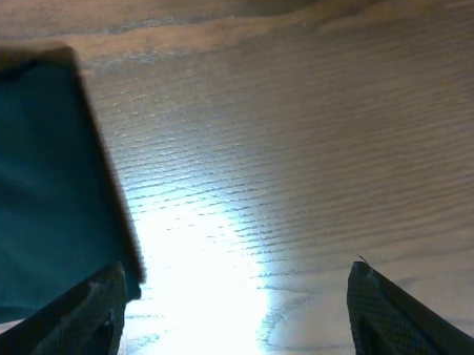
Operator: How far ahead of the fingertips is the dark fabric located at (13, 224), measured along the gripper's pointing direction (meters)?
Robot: 0.117 m
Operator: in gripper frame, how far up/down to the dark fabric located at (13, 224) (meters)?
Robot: Down by 0.059 m
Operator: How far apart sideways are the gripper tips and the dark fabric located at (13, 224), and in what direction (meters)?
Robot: Left by 0.149 m
